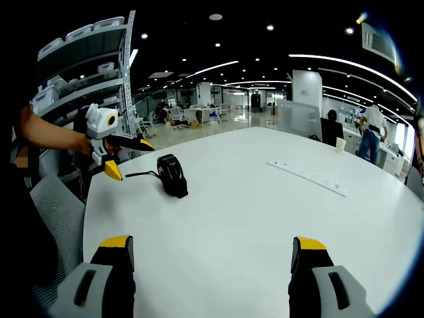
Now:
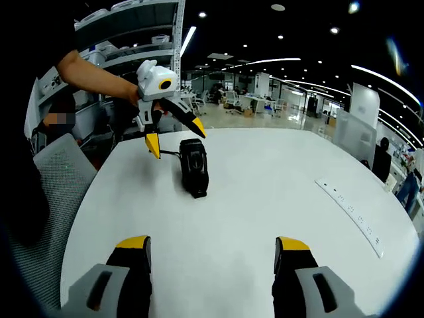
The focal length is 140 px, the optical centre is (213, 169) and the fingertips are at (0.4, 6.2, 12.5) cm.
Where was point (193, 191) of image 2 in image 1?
[177, 194]
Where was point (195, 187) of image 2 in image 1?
[178, 189]
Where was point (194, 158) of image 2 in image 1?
[173, 167]
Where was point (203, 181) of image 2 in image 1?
[183, 184]
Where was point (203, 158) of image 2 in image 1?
[179, 166]
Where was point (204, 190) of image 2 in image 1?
[186, 190]
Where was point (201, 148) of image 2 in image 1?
[175, 160]
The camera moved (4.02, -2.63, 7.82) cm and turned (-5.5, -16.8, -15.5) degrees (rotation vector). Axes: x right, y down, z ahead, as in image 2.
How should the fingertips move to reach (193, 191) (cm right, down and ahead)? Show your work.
Same point in image 1: (177, 194)
Lens distortion: small
Without the rotation = (177, 194) rotated by (5.5, 16.8, 15.5) degrees = (215, 175)
Disparity in x = 215 - 193 = 22 px
Pixels from centre = 215 - 213 = 2 px
Depth = (focal length * move right - pixels from centre * move ahead) / disparity = (140 * 4.02 - 2 * 7.82) / 22 = (562.8 - 15.64) / 22 = 547.16 / 22 = 24.9 cm
Right of the camera: about -3.7 cm
Down from the camera: about 4.1 cm
Offset = (right, down, depth) - fingertips = (-3.7, 4.1, 24.9) - (0.4, 6.2, 12.5) = (-4.1, -2.1, 12.4) cm
If I closed now, would that point be between the fingertips? no
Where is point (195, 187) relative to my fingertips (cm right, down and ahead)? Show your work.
Same point in image 1: (178, 189)
Lens distortion: small
Without the rotation = (178, 189) rotated by (5.5, 16.8, 15.5) degrees = (217, 171)
Disparity in x = 217 - 195 = 22 px
Pixels from centre = 217 - 213 = 4 px
Depth = (focal length * move right - pixels from centre * move ahead) / disparity = (140 * 4.02 - 4 * 7.82) / 22 = (562.8 - 31.28) / 22 = 531.52 / 22 = 24.2 cm
Right of the camera = (x - centre x) * depth / focal length = (195 - 213) * 24.2 / 140 = -3.1 cm
Down from the camera = (y - centre y) * depth / focal length = (187 - 169) * 24.2 / 140 = 3.1 cm
Offset = (right, down, depth) - fingertips = (-3.1, 3.1, 24.2) - (0.4, 6.2, 12.5) = (-3.5, -3.1, 11.7) cm
If I closed now, would that point be between the fingertips? no
